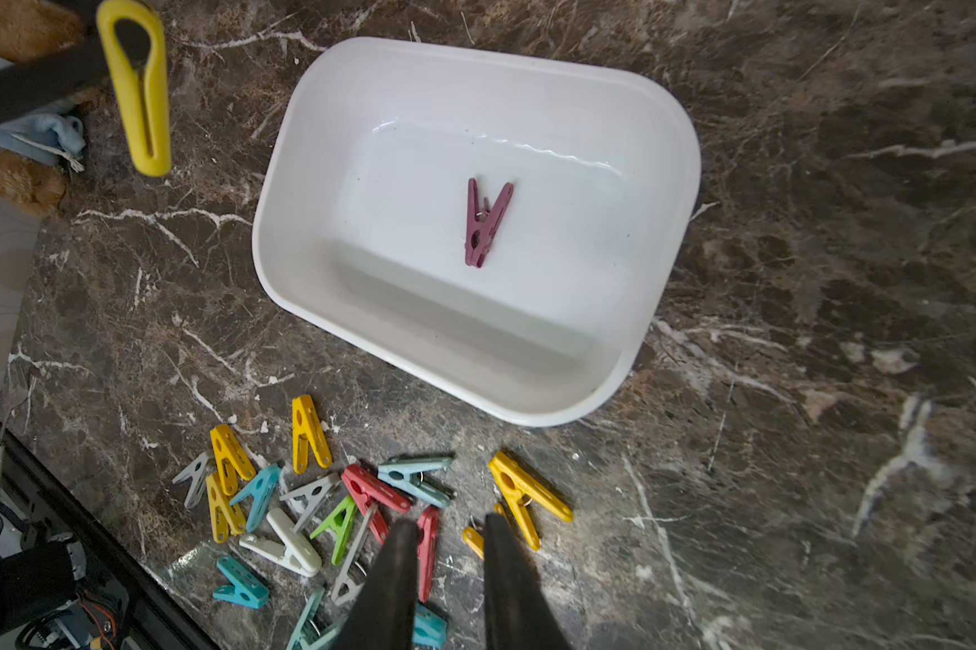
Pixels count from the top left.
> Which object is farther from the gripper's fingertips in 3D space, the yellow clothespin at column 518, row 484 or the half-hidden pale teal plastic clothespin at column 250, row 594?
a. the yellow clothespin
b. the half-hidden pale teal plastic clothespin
b
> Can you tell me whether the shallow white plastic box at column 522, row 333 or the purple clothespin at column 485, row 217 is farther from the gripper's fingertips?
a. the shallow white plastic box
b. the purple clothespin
b
